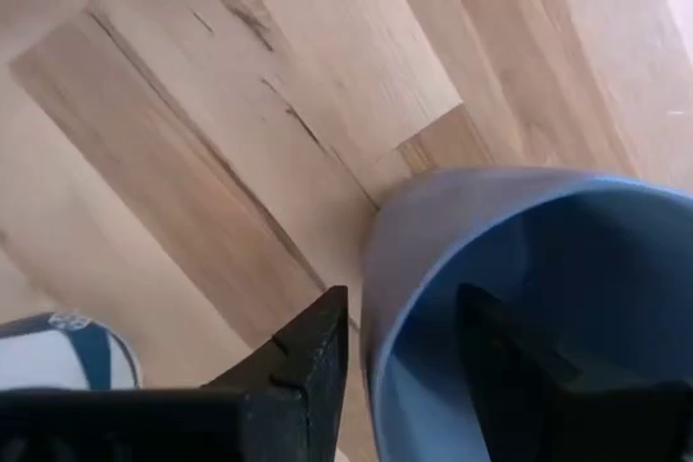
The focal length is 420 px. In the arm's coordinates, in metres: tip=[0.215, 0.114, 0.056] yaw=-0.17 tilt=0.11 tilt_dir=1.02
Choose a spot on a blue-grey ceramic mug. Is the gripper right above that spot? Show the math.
Blue-grey ceramic mug: at (616, 261)
Where the gripper would land: (385, 233)
Offset right in the image ≈ 0.064 m
Offset up in the image ≈ 0.007 m (measured in the arm's xy plane; from this camera angle, the point appears below the landing spot)
Image right, in the arm's axes = (cos(yaw), sin(yaw)) = (cos(-0.17), sin(-0.17)) = (0.986, -0.169)
Image up, in the arm's axes = (-sin(yaw), cos(yaw)) = (0.169, 0.986)
Move = offset right · image right + offset up · image up = 0.064 · (0.986, -0.169) + 0.007 · (0.169, 0.986) = (0.064, -0.004) m
Goal = tip + move = (0.215, 0.114) + (0.064, -0.004) = (0.279, 0.110) m
Distance to move = √(0.064² + (-0.004)²) = 0.064 m
Lined up (within 0.02 m)? 0.064 ≥ 0.02, so no
